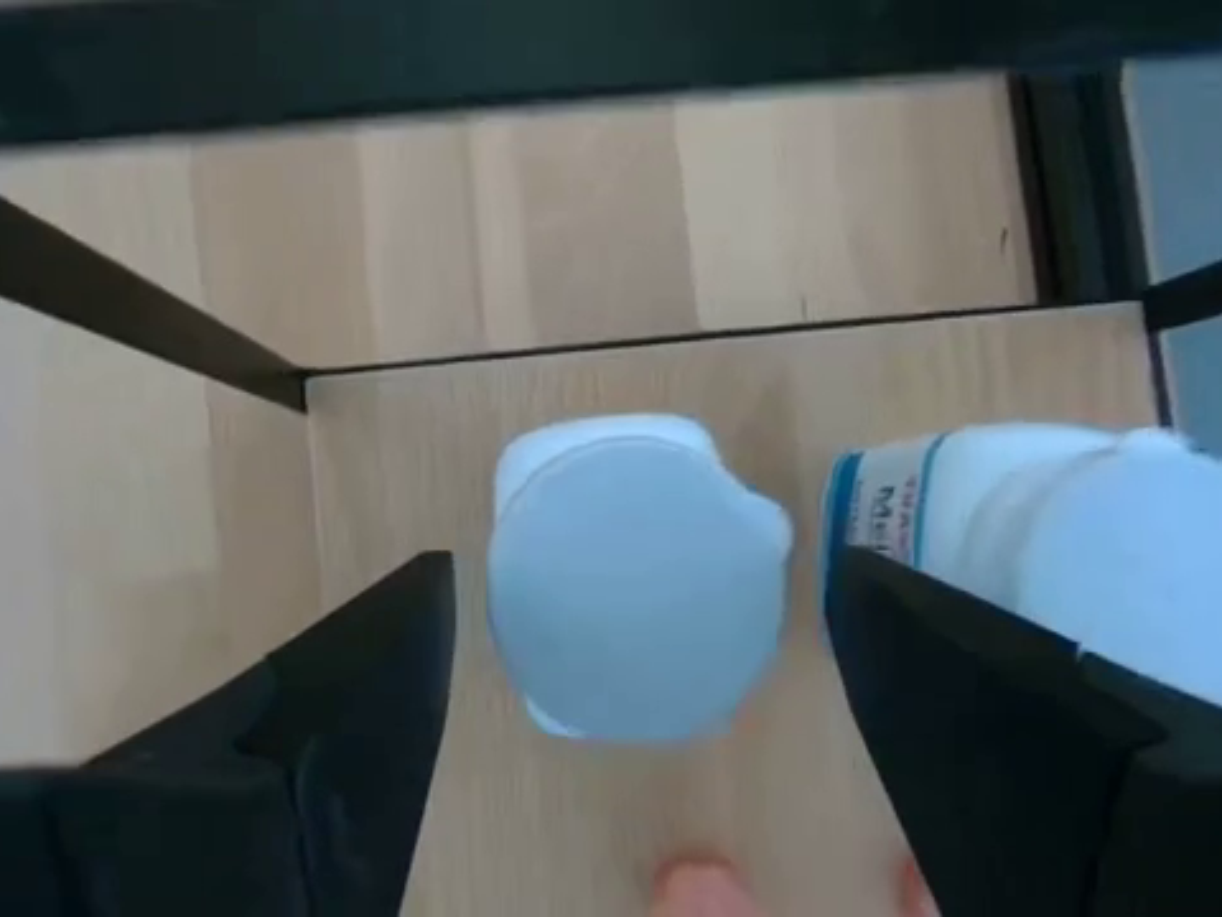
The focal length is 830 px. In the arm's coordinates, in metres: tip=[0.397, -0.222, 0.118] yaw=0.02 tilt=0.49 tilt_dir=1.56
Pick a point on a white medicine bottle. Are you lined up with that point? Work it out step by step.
White medicine bottle: pixel (632, 574)
Spot straight below the gripper: (642, 592)
Offset right in the picture ≈ -0.002 m
Offset up in the picture ≈ 0.002 m
Picture right, in the arm's axes = (cos(yaw), sin(yaw)) = (cos(0.02), sin(0.02)) = (1.000, 0.020)
Picture up, in the arm's axes = (-sin(yaw), cos(yaw)) = (-0.020, 1.000)
Move = offset right * picture right + offset up * picture up = -0.002 * (1.000, 0.020) + 0.002 * (-0.020, 1.000) = (-0.002, 0.002) m
New position = tip + move = (0.397, -0.222) + (-0.002, 0.002) = (0.395, -0.220) m
Length of the move = sqrt((-0.002)^2 + 0.002^2) = 0.003 m
Lined up (within 0.02 m)? 0.003 < 0.02, so yes
